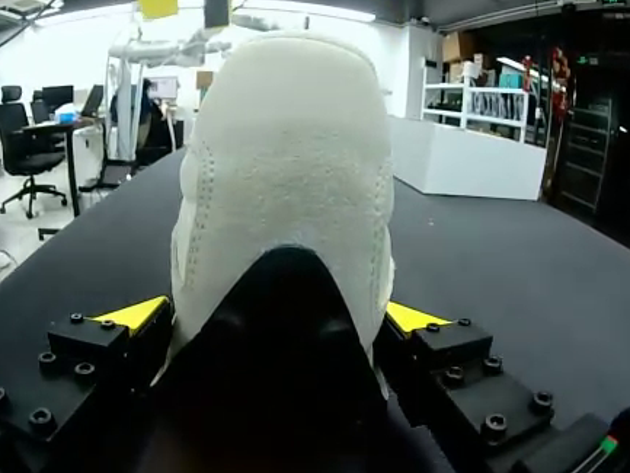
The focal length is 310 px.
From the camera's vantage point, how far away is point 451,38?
3868mm

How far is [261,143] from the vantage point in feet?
0.222

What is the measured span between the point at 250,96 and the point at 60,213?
268.7cm

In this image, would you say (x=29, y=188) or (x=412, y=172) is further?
(x=29, y=188)

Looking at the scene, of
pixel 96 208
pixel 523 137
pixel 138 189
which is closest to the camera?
pixel 96 208

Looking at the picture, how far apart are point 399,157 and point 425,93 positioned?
4.847 m

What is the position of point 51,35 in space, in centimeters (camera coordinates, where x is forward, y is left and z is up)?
(282.6, 429.8, 322.6)

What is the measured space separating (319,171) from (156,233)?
0.199m

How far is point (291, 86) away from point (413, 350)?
0.079 metres

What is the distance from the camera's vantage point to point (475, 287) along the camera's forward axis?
0.648ft

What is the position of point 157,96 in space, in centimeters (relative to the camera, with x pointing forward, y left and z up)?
(373.2, 227.1, 201.5)

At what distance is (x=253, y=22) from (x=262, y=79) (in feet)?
5.355

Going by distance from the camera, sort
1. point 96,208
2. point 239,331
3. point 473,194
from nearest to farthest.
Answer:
1. point 239,331
2. point 96,208
3. point 473,194

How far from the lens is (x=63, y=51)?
305.1cm

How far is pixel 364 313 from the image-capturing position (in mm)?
83

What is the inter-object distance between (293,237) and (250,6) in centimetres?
492.7

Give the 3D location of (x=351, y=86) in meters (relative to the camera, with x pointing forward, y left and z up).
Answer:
(0.069, -0.010, 0.036)

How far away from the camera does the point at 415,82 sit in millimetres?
4412

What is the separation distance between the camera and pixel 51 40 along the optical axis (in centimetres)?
286.4

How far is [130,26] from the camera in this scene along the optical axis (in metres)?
1.308

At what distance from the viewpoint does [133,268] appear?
171 millimetres

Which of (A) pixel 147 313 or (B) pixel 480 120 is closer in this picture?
(A) pixel 147 313

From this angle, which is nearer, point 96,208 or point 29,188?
point 96,208
